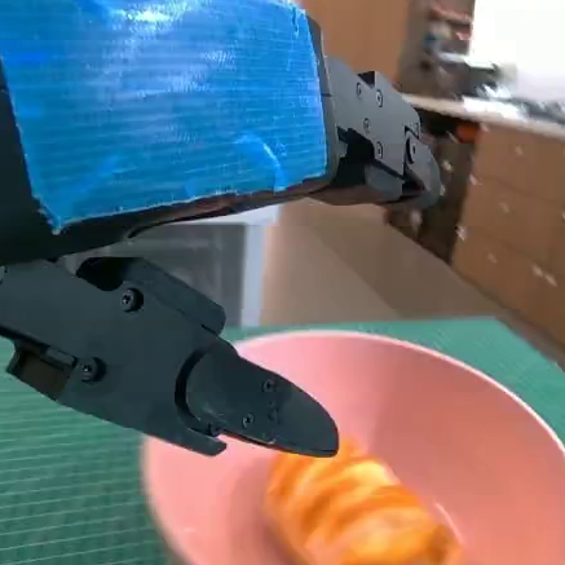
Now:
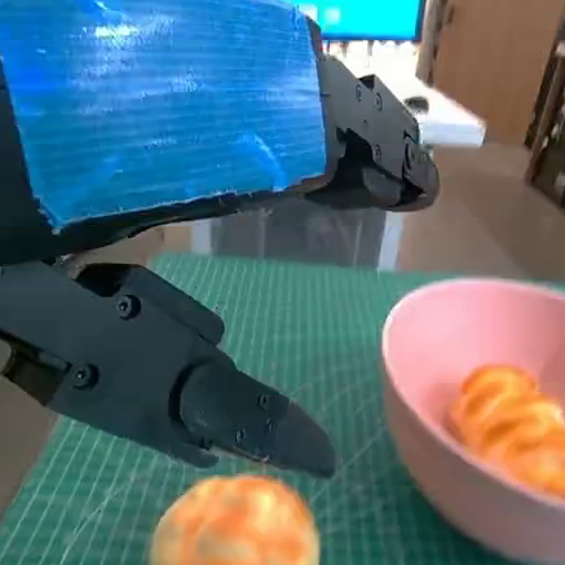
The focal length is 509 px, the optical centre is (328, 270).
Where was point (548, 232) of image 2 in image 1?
[409, 266]
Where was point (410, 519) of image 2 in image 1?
out of view
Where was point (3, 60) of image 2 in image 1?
on the gripper
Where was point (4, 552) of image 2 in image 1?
out of view
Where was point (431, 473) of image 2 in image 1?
out of view
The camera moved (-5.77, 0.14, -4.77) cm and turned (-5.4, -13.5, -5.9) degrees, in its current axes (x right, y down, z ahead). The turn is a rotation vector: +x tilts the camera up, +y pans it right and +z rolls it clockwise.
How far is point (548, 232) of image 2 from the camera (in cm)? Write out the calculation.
Match in image 1: (409, 266)
Lens distortion: small
With the camera's turn undone = (409, 266) rotated by (5.4, 13.5, 5.9) degrees = (542, 231)
Parallax in x = 542 - 548 = -6 px, too small to triangulate
Depth ≈ 248.0 cm
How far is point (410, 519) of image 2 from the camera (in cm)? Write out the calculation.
Match in image 1: out of view, so can't triangulate
Depth ≈ 29.3 cm
